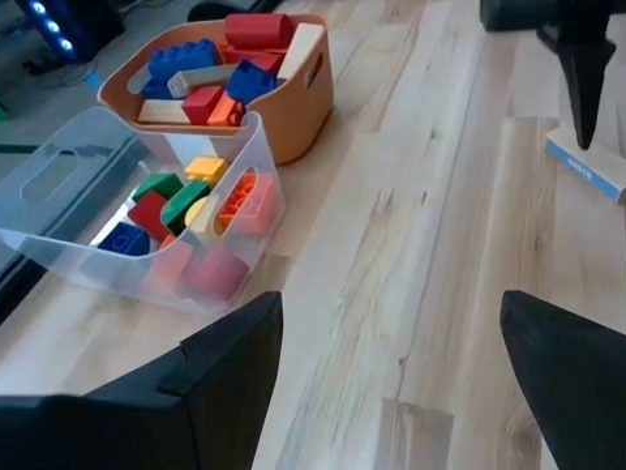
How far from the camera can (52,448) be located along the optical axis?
39mm

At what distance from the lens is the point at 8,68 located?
3.550 m

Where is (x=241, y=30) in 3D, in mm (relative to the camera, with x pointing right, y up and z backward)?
(-69, 200, -422)

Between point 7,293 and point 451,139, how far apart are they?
397 mm

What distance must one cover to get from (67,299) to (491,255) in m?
0.334

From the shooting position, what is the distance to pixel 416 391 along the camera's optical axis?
0.769 ft

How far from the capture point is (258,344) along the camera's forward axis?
3.44 inches

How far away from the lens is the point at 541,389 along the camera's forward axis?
84 mm

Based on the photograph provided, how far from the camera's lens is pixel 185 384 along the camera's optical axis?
0.063m

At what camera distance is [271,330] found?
9.6 cm

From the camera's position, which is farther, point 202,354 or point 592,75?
point 592,75

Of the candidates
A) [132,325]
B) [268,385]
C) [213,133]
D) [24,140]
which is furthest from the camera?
[24,140]

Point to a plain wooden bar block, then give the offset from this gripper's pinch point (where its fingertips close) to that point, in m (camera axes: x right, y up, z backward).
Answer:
(596, 169), offset (0.181, 0.067, -0.174)

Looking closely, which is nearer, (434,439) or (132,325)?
(434,439)

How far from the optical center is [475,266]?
0.274 m

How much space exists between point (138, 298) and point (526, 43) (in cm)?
44.4

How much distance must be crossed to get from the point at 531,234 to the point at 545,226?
0.012 m

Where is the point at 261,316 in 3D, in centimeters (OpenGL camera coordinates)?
(-1.1, -1.7, -9.0)
